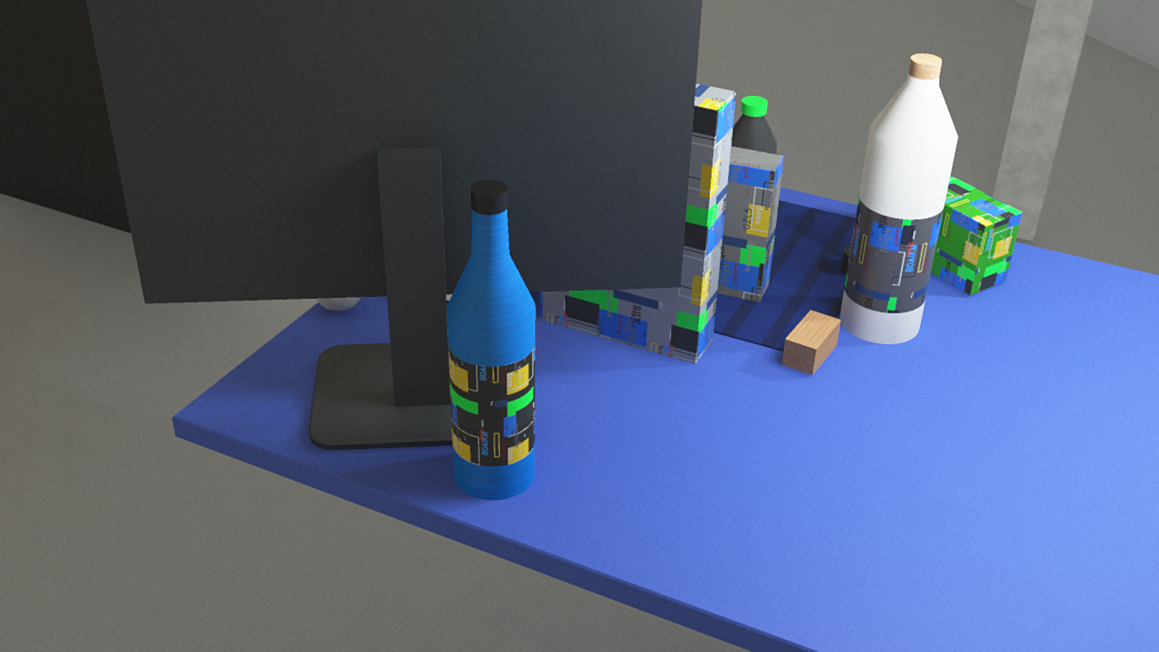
Input: How far away does the block at (810, 342) sit from the point where this was shot?
Output: About 4.4 feet.
Input: Compute the depth of the bottle at (899, 209) in camera coordinates.
Output: It's about 4.3 feet away.
Input: Please tell me the depth of the monitor at (390, 161) as seen from the camera.
Output: About 3.7 feet from the camera.
Input: For this image, determine the depth of the point at (0, 161).
Output: 11.4 feet from the camera.
Input: the point at (504, 289) vs the point at (1148, 233), which is further away
Output: It would be the point at (1148, 233).
Input: Taking the point at (897, 284) as the closer one, how much farther is the point at (988, 193)?
Output: Something like 7.6 feet.
